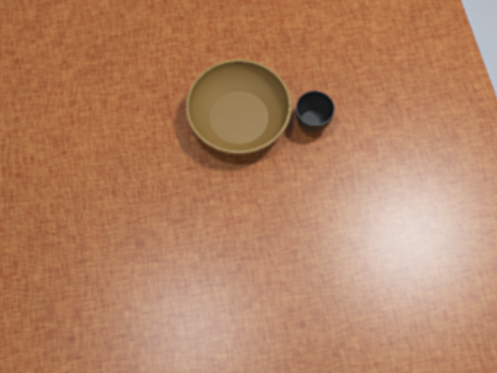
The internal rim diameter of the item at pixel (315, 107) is 4.6 centimetres.
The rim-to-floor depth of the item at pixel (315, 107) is 3.8 centimetres.
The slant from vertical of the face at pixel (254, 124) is 90°.
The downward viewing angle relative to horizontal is 69°.
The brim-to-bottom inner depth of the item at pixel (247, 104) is 3.5 centimetres.
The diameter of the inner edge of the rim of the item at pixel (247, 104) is 12.4 centimetres.
